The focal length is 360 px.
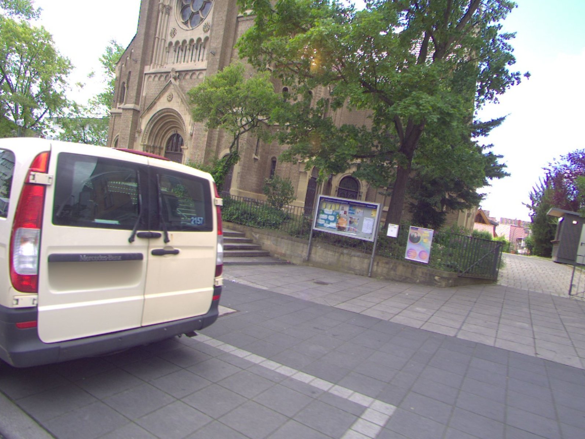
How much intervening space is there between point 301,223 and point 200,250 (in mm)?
8972

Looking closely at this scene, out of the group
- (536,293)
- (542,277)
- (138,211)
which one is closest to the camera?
(138,211)

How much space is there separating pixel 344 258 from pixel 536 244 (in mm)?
42091

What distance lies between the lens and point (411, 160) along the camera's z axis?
487 inches

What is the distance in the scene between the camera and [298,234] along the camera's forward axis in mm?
12313

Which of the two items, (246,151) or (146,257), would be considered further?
(246,151)

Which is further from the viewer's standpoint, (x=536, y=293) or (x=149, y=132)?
(x=149, y=132)

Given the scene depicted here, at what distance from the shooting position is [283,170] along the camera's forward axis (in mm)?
19980

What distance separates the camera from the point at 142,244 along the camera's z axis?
9.42ft

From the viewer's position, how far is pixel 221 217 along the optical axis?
141 inches

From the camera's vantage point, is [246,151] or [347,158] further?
[246,151]

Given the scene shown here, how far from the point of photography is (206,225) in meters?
3.43

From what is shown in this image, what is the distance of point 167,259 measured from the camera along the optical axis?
3.07 meters

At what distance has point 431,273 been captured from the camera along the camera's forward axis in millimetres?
9416

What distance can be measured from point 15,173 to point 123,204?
0.70 metres

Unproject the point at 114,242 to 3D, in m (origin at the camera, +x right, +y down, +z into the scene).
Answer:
(-1.33, 0.17, 2.72)

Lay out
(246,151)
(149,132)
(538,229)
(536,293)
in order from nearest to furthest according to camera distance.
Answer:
(536,293) → (246,151) → (149,132) → (538,229)

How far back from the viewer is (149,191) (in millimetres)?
2958

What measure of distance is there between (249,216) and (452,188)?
42.0ft

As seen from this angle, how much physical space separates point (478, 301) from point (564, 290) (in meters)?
4.31

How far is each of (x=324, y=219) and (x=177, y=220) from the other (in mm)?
8159

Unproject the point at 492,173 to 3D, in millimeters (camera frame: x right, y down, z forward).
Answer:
(10946, -2417, 19742)

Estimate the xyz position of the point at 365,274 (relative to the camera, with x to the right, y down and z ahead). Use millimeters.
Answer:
(2112, 1536, 10361)
